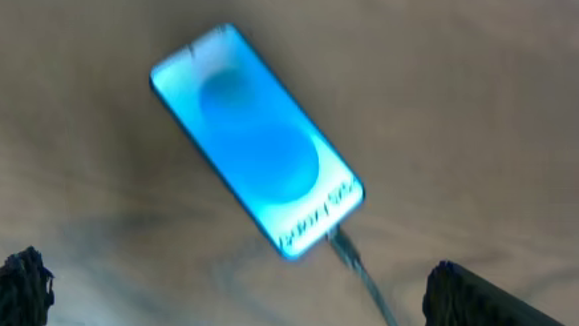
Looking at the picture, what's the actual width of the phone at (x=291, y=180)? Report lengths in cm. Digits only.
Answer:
7.1
